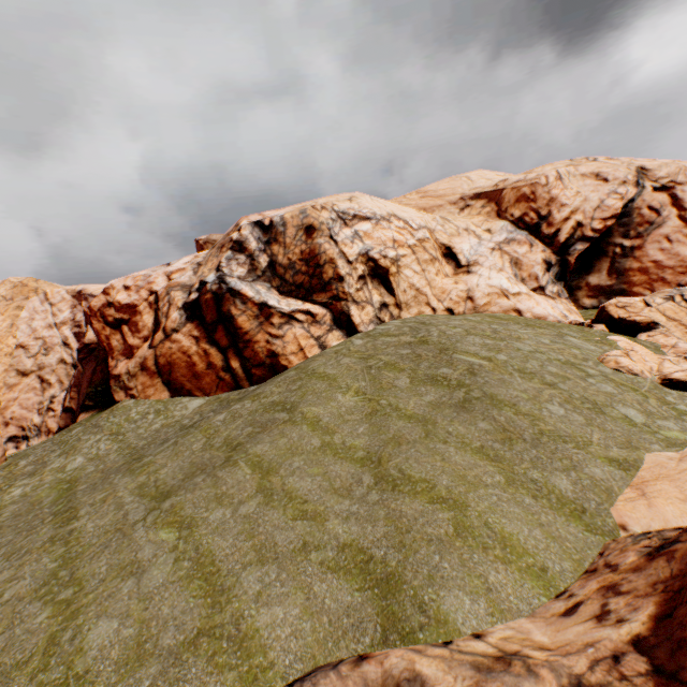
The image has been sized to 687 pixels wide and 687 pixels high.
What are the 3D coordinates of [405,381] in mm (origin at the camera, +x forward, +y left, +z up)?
(18016, -3237, -1999)

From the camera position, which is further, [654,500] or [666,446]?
[666,446]

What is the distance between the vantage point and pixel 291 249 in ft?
90.4

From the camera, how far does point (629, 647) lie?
16.1 ft

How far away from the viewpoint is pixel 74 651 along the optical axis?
810cm

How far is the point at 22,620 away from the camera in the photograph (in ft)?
31.0

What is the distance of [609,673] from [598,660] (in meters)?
0.23

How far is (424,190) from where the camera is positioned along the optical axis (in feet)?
156

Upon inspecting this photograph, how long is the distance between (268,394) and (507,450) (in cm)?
1271

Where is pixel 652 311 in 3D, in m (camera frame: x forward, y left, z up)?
(23.81, -21.39, 2.20)

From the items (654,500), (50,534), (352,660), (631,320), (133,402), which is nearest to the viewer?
(352,660)

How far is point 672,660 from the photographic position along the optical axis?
4504 mm

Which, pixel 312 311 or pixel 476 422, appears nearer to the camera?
pixel 476 422

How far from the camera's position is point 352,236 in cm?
2703

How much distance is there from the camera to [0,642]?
8.93 meters

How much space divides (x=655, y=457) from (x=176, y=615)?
1549 centimetres

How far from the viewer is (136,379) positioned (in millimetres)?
28344

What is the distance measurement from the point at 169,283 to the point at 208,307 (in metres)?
5.44

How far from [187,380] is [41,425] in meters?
41.1

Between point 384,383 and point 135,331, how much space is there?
24126mm

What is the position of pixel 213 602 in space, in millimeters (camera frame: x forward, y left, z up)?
(8594, 3263, -6486)

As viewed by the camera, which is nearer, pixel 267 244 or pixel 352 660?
pixel 352 660

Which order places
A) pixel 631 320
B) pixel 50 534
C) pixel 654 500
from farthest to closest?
pixel 631 320 > pixel 50 534 > pixel 654 500
